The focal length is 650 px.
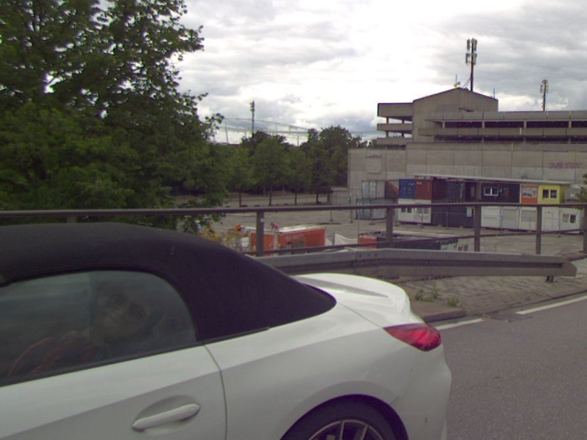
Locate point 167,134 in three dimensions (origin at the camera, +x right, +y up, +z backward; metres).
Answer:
(-3.25, 2.20, -17.77)

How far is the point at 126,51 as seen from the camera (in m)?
17.9

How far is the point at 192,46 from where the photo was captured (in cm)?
1866

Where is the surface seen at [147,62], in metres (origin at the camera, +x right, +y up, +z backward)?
(-4.04, 4.32, -18.98)

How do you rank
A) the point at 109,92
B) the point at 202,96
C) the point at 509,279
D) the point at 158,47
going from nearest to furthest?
the point at 509,279
the point at 158,47
the point at 109,92
the point at 202,96

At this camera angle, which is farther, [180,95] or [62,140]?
[180,95]

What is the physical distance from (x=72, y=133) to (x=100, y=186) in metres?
1.91

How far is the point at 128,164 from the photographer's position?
18685 mm

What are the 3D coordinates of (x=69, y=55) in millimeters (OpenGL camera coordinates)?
(-5536, 4037, -17179)

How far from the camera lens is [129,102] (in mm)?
18407

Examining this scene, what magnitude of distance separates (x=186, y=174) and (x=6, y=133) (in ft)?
16.4

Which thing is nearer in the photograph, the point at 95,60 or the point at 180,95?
the point at 95,60

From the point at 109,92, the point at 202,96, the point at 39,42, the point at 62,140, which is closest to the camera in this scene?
the point at 62,140

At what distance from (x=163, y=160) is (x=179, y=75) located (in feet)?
9.02

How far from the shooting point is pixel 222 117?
2114 centimetres

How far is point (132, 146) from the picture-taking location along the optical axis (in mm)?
19340

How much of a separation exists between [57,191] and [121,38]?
7107mm

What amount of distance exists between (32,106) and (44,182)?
6.73 feet

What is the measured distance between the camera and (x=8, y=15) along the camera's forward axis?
16518 mm

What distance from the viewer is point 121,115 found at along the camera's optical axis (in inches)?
701

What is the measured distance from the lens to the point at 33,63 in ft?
56.4

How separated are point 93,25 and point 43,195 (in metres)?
5.16
